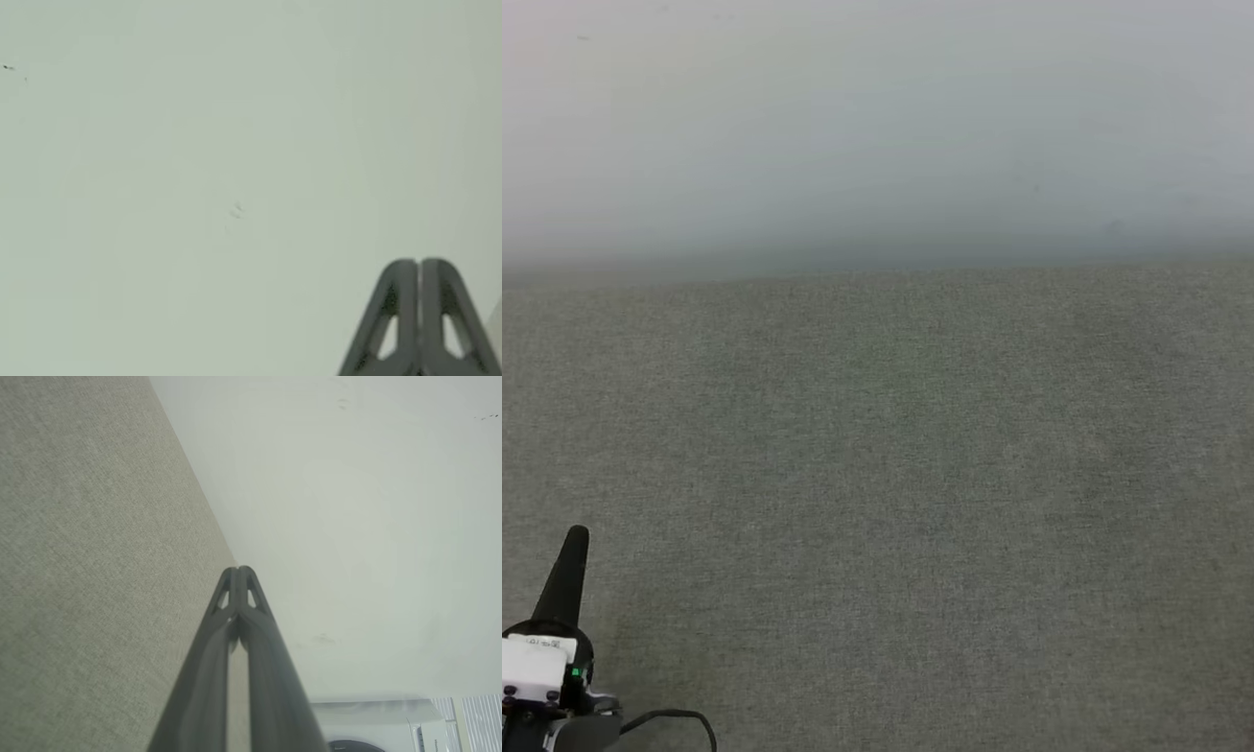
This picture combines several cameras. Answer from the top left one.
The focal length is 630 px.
(1) In this picture, how far from the camera is the wall at x=46, y=109?
1. 1249 millimeters
2. 702 millimeters
Solution: 2
(2) Estimate the distance between the camera and the point at x=121, y=223.
1. 753 millimeters
2. 2546 millimeters
3. 410 millimeters
4. 1385 millimeters
Solution: 1
(3) Tell me the distance between the camera and the point at x=275, y=323.
1. 778 millimeters
2. 1330 millimeters
3. 2272 millimeters
4. 455 millimeters
Solution: 1
(4) How much distance separates the camera from the point at x=501, y=122?
1. 190 millimeters
2. 109 millimeters
3. 579 millimeters
4. 332 millimeters
Solution: 3
(5) Which is nearer in depth, the point at x=362, y=85 or the point at x=61, y=157?
1. the point at x=61, y=157
2. the point at x=362, y=85
Solution: 2
